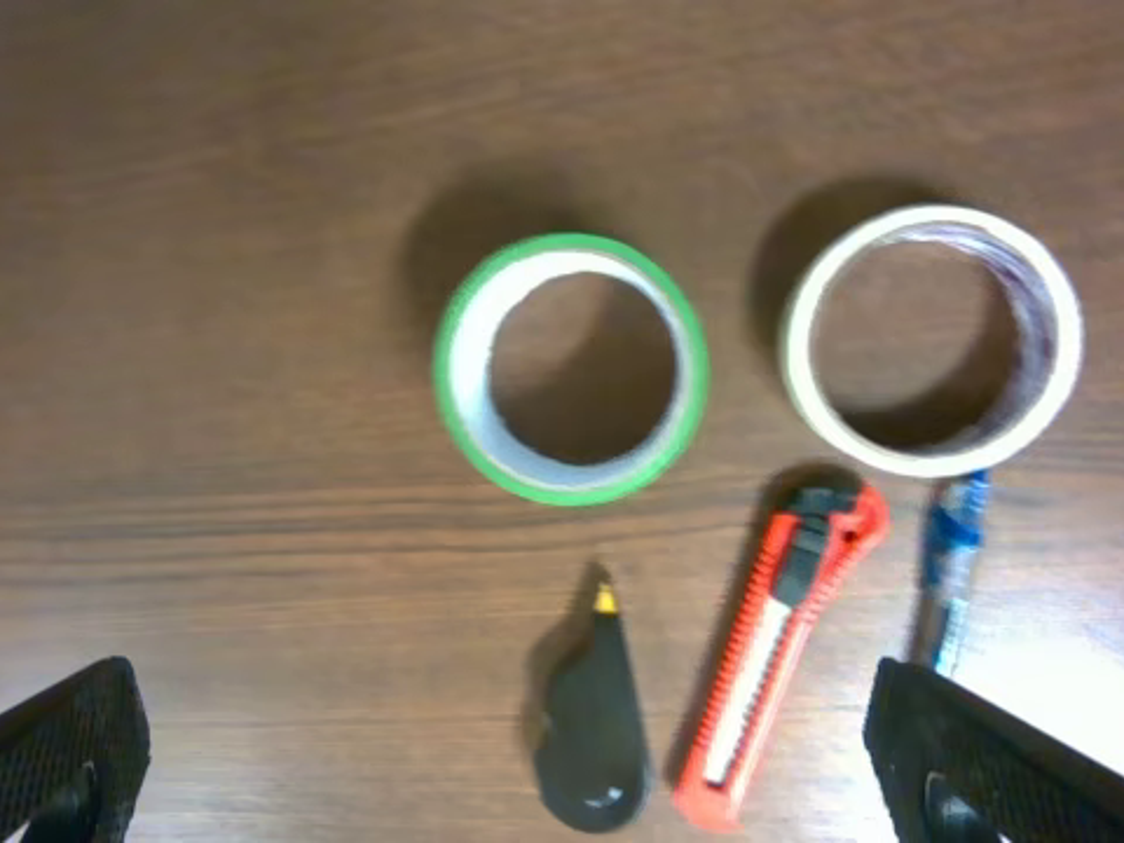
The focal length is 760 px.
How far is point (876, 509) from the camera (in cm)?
27.7
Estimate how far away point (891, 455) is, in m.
0.259
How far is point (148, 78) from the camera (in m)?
0.324
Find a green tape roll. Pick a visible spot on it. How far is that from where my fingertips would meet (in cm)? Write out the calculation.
Where the fingertips would meet: at (511, 698), depth: about 9.5 cm
Green tape roll: at (544, 258), depth: about 25.8 cm
Ahead = object depth - fingertip depth = 25.8 - 9.5 = 16.3 cm
Right of the fingertips: about 1.1 cm
Down from the fingertips: about -8.9 cm
Distance = sqrt(ahead^2 + right^2 + down^2) = sqrt(16.3^2 + 1.1^2 + (-8.9)^2) = 18.6 cm
